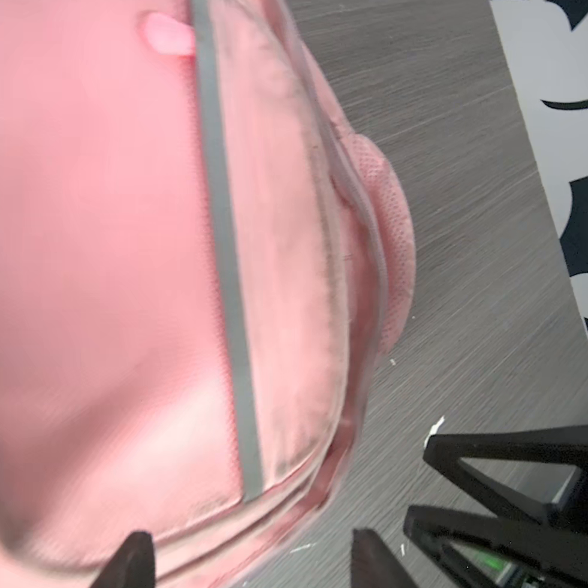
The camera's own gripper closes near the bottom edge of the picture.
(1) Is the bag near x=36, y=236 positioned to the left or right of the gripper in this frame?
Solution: Looks like left.
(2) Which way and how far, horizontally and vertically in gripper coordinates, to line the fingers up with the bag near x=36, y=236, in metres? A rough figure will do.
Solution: Move 0.06 metres left and 0.06 metres up.
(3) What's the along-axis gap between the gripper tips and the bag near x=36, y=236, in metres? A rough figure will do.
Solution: 0.06 metres more.
